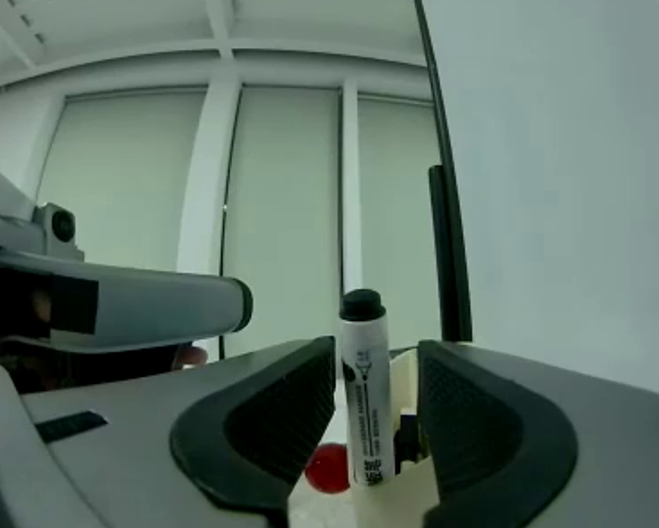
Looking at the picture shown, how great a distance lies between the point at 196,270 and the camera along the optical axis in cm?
159.9

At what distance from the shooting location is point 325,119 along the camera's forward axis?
1.867 m

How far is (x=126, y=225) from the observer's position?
174.3cm

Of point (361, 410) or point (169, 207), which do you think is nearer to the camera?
point (361, 410)

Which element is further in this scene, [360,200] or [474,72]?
[360,200]

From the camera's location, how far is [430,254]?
188.3 centimetres

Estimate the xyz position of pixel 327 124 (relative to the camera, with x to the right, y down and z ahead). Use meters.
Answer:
(-0.036, -1.037, 1.865)

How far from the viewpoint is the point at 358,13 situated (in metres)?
1.410

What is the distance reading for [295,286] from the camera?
1815mm

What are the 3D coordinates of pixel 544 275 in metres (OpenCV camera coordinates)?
(0.119, 0.012, 0.126)

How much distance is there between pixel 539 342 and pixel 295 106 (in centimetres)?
215.9

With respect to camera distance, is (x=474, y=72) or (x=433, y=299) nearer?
(x=474, y=72)

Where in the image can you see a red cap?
[322, 467]

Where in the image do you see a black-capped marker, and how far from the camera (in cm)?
[363,392], 9.7 cm

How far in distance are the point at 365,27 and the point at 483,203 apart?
2.182m

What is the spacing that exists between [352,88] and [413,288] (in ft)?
5.198

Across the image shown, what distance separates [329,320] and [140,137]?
1.943 meters

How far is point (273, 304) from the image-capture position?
5.919ft

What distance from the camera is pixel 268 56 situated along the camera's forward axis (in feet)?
5.563
